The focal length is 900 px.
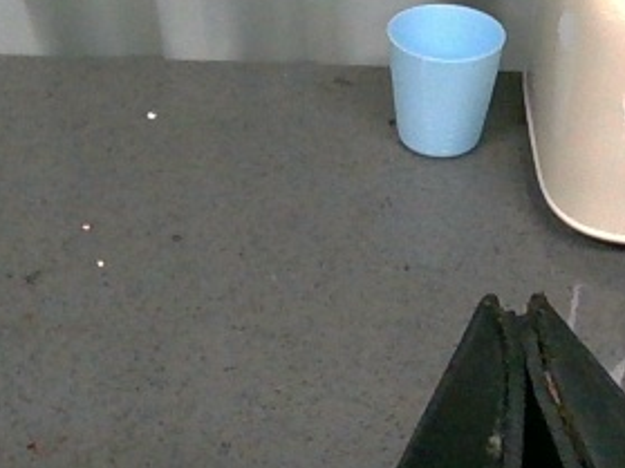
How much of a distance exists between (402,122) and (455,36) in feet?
0.232

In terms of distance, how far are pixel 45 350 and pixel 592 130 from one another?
309 millimetres

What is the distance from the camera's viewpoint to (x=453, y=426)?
2.98 inches

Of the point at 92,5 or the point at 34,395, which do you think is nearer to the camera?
the point at 34,395

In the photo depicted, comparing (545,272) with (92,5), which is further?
(92,5)

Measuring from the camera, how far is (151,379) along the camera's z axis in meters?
0.463

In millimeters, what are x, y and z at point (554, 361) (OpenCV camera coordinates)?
(23, 12, 83)

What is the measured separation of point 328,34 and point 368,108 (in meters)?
0.087

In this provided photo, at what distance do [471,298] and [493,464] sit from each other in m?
0.429

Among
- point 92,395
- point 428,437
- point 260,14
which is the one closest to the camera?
point 428,437

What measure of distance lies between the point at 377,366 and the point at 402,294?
54 mm

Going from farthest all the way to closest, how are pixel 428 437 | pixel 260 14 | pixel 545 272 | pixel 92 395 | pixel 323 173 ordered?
pixel 260 14 > pixel 323 173 > pixel 545 272 > pixel 92 395 > pixel 428 437

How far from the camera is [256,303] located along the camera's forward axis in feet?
1.646

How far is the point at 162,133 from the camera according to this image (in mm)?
640

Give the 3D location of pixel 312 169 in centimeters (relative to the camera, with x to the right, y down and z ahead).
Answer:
(0.1, -4.4, 59.9)

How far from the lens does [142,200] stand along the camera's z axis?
1.896 feet

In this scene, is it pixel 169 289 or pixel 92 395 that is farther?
pixel 169 289

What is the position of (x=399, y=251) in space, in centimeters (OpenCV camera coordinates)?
(5.2, 1.0, 52.9)

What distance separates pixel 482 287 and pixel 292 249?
0.114m

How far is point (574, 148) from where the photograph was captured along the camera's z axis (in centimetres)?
49.3

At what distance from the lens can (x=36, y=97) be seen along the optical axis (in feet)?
2.250

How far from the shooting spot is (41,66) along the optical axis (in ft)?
2.377

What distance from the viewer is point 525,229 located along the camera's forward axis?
1.766ft
